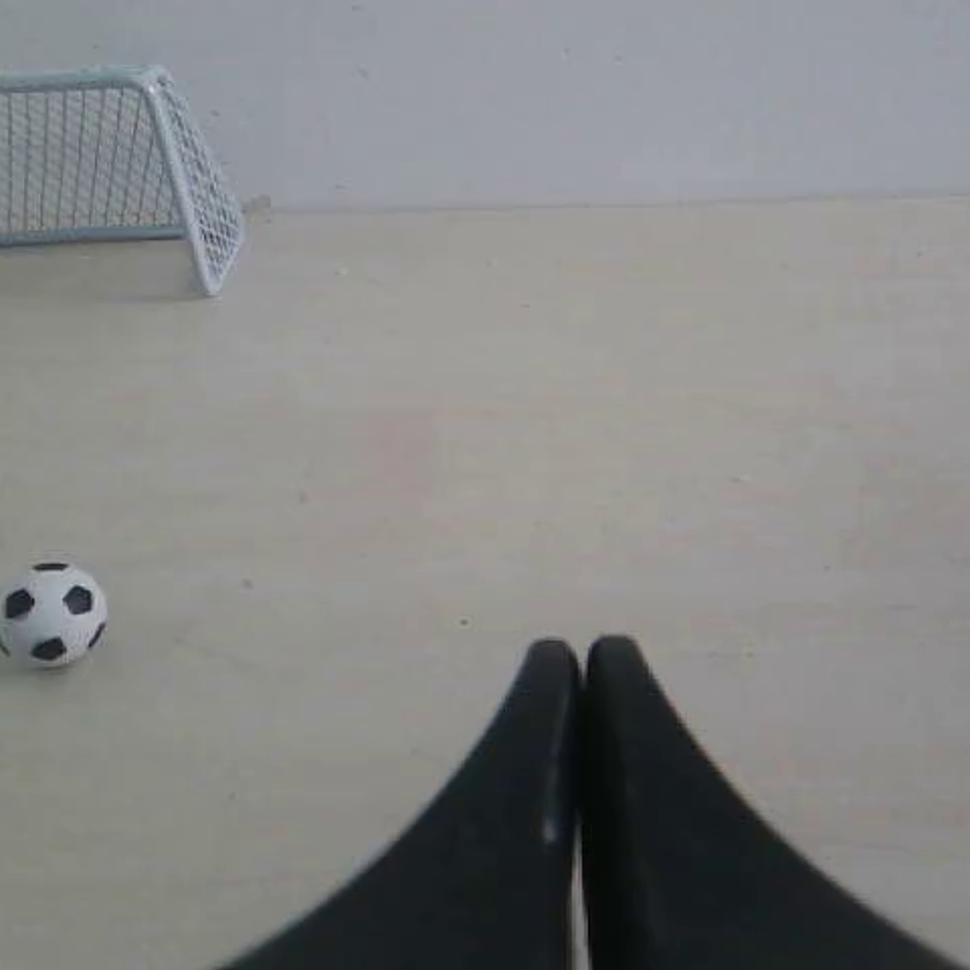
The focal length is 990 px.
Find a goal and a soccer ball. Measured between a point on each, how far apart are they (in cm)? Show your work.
Goal: pixel (91, 174), depth ~ 62.3 cm
Soccer ball: pixel (49, 613), depth ~ 33.0 cm
Offset across the image ~ 25.9 cm
Depth offset = 62.3 - 33.0 = 29.3 cm
Total distance = sqrt(offset across the image**2 + depth offset**2) = sqrt(25.9**2 + 29.3**2) = 39.1 cm
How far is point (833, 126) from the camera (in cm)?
62.6
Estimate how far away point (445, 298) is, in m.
0.57
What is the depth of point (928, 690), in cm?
33.1
